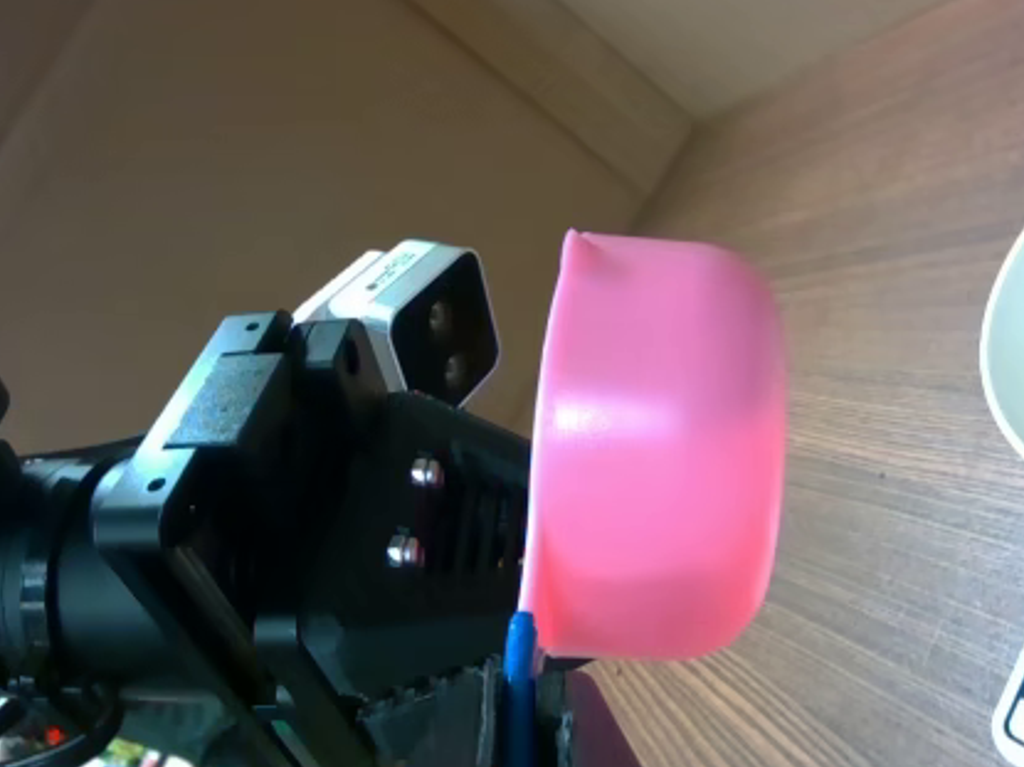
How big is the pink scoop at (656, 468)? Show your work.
Physical span ≈ 6.7 cm
Edges: (642, 656), (674, 243)
Span in pixels = sqrt((674 - 642)^2 + (656 - 243)^2) = 414 px
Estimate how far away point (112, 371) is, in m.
0.819
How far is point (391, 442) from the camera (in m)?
0.171
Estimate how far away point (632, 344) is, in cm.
11.7
